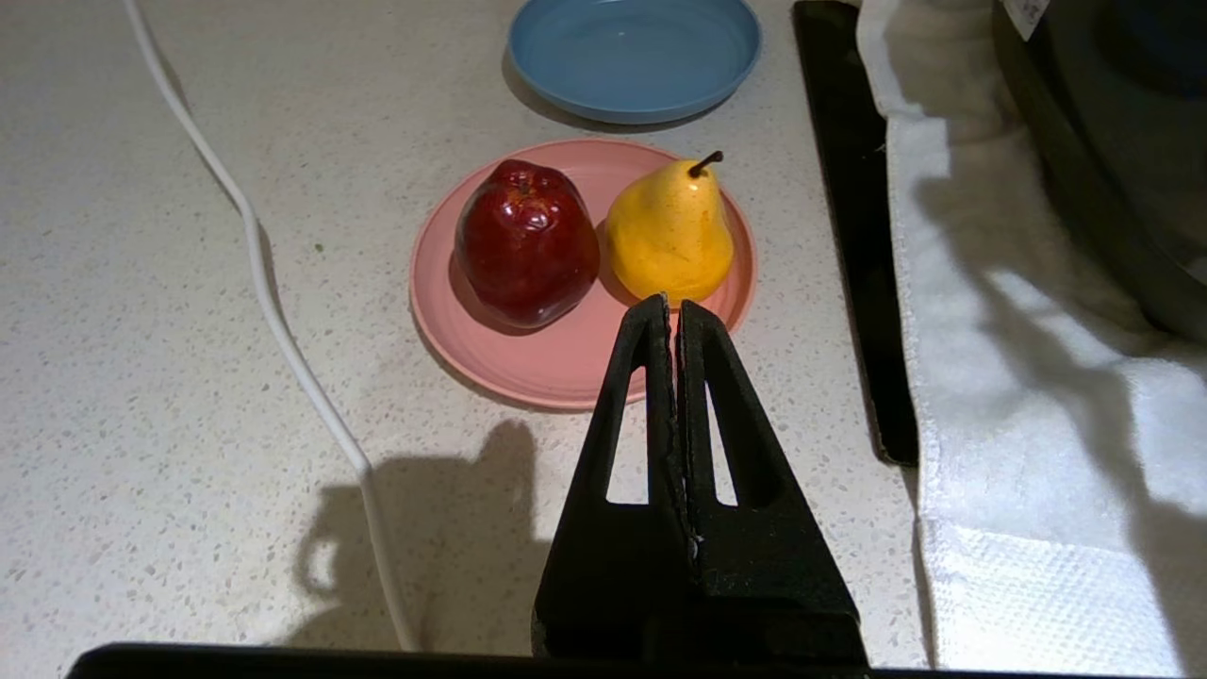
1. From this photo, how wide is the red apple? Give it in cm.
~7.4 cm.
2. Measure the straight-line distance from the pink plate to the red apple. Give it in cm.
~6.9 cm.
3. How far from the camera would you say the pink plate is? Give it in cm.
~31.3 cm.
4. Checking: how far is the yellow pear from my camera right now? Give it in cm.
~30.3 cm.
